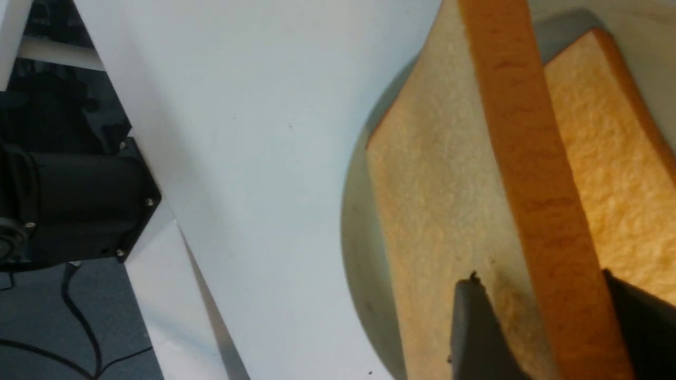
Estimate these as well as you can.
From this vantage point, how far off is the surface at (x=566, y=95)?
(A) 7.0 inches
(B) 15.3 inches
(A) 7.0 inches

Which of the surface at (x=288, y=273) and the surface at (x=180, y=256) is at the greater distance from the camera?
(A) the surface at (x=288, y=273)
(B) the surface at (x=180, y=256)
(B) the surface at (x=180, y=256)

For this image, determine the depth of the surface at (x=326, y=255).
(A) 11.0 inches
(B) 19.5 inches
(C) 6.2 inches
(A) 11.0 inches

